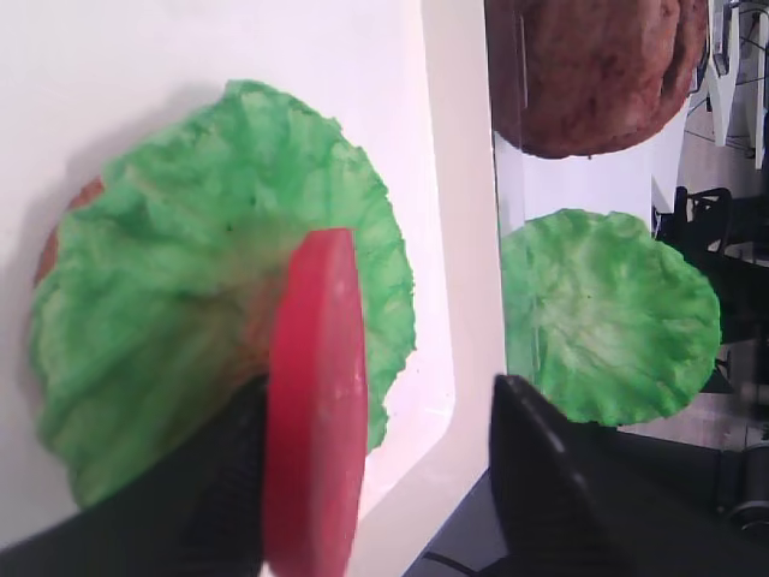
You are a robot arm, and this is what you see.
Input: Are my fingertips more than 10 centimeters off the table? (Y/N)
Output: N
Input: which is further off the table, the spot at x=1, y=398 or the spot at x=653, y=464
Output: spot at x=653, y=464
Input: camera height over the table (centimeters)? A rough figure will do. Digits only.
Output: 13
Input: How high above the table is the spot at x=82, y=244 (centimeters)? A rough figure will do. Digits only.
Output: 2
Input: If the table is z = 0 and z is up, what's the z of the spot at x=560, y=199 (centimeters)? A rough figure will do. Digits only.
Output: 0
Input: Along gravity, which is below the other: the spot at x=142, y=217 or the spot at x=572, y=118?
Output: spot at x=142, y=217
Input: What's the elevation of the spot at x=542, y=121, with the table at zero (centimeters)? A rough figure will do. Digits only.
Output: 4
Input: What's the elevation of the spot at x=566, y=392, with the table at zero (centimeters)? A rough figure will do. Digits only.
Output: 3
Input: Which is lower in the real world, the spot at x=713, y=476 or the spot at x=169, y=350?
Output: spot at x=169, y=350
